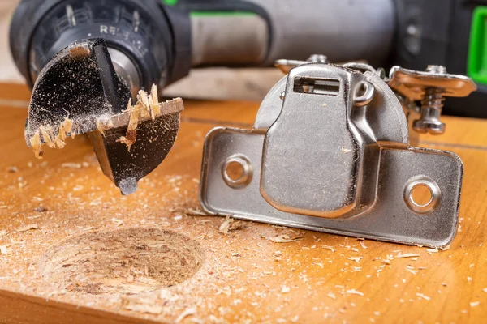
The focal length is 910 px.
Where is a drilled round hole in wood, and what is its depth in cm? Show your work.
Location: (122, 261)
Endpoints: (39, 267), (203, 256)
Apparent size = √((203 - 39)² + (267 - 256)²) = 164 px
True size ≈ 3.7 cm
Depth = focal length × true size / apparent size = 910 × 3.7 / 164 = 20.5 cm
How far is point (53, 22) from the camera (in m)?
0.245
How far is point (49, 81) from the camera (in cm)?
19.7
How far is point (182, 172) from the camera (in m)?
0.254
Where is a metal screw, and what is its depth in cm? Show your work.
Location: (432, 107)
Endpoints: (428, 132), (437, 66)
Apparent size = √((437 - 428)² + (132 - 66)²) = 67 px
True size ≈ 1.7 cm
Depth = focal length × true size / apparent size = 910 × 1.7 / 67 = 23.1 cm
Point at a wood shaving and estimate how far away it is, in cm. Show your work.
Location: (131, 126)
Endpoints: (128, 151), (140, 90)
Apparent size = √((140 - 128)² + (151 - 90)²) = 62 px
True size ≈ 1.3 cm
Depth = focal length × true size / apparent size = 910 × 1.3 / 62 = 19.1 cm
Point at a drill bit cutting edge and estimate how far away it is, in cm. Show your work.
Location: (101, 113)
Endpoints: (40, 74), (165, 155)
Apparent size = √((165 - 40)² + (155 - 74)²) = 149 px
True size ≈ 3.2 cm
Depth = focal length × true size / apparent size = 910 × 3.2 / 149 = 19.5 cm
